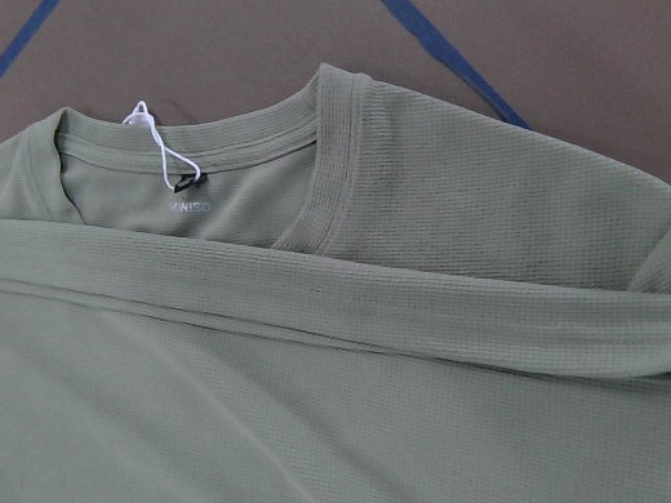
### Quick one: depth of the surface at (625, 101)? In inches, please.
9.9 in

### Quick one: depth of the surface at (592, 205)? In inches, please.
10.0 in

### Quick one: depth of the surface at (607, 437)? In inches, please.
10.0 in

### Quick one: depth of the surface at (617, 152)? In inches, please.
10.0 in

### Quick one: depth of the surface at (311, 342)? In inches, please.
11.8 in

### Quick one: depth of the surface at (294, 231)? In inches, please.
11.9 in

